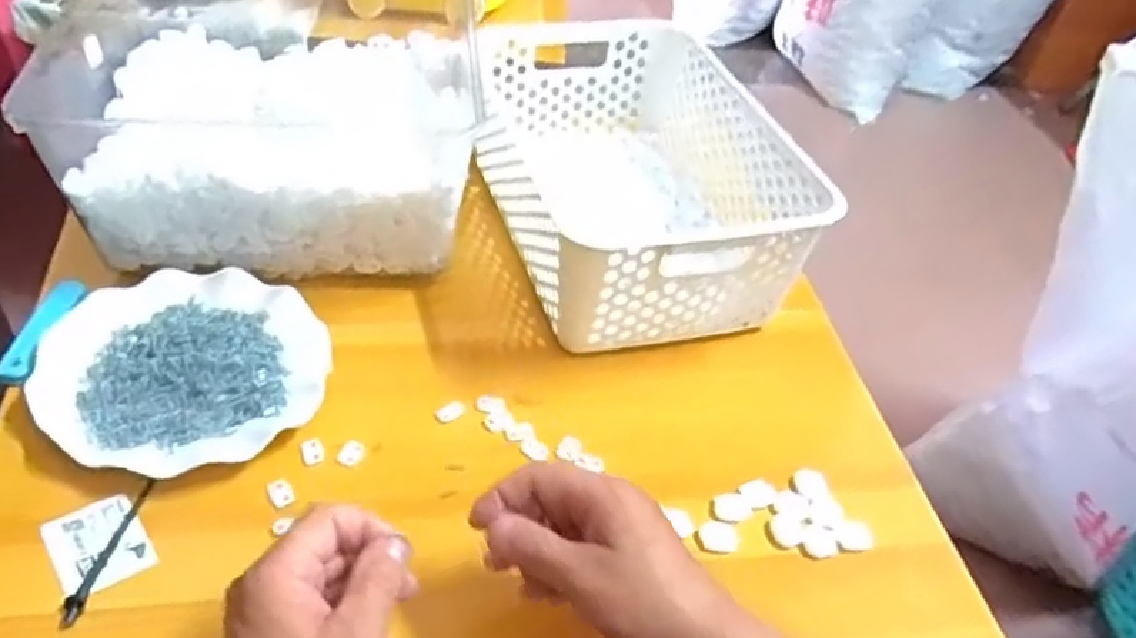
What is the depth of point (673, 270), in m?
0.630
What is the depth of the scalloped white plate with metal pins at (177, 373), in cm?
57.7
